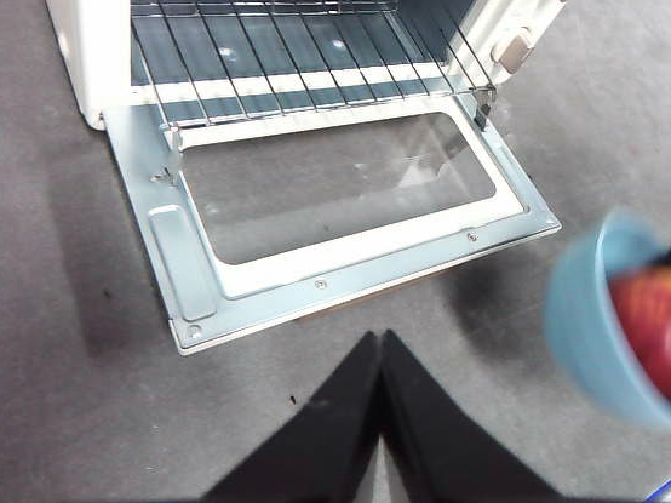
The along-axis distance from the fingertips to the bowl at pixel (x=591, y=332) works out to 15.4 cm.
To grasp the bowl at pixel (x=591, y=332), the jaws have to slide right.
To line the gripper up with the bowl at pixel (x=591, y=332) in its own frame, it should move 11.4 cm to the right and 9.6 cm down.
